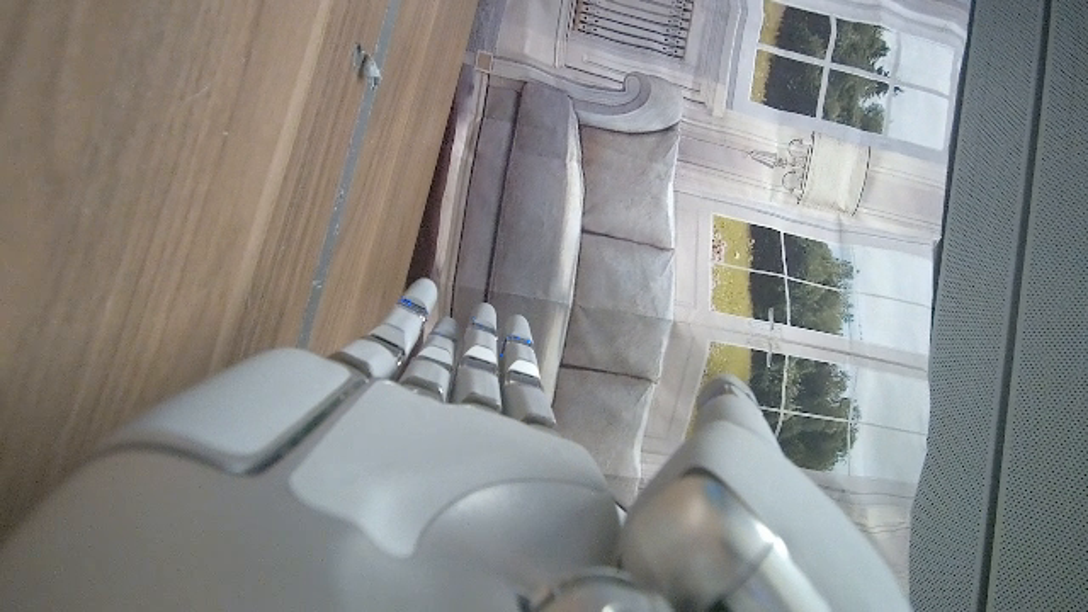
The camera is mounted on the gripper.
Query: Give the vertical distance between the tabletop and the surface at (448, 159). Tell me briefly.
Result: Its height is 16 mm.
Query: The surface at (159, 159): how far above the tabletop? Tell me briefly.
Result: It's 0 mm up.
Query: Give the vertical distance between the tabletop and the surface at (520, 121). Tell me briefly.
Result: Its height is 102 mm.
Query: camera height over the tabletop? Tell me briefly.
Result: It's 132 mm up.
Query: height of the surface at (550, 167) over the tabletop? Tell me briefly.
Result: It's 161 mm up.
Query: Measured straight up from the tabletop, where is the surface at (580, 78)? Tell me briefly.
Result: Its height is 175 mm.
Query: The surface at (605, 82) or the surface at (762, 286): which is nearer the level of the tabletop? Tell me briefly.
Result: It's the surface at (605, 82).
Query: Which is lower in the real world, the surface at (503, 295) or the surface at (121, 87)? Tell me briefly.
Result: The surface at (121, 87) is lower.
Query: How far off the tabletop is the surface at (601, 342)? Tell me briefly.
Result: It's 291 mm up.
